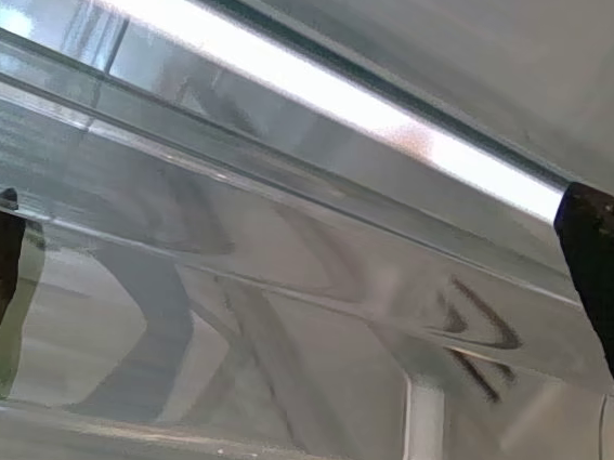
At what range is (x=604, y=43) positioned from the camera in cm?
19.6

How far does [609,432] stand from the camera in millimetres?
270

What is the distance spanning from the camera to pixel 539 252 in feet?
0.786

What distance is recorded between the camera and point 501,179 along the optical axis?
0.217 meters
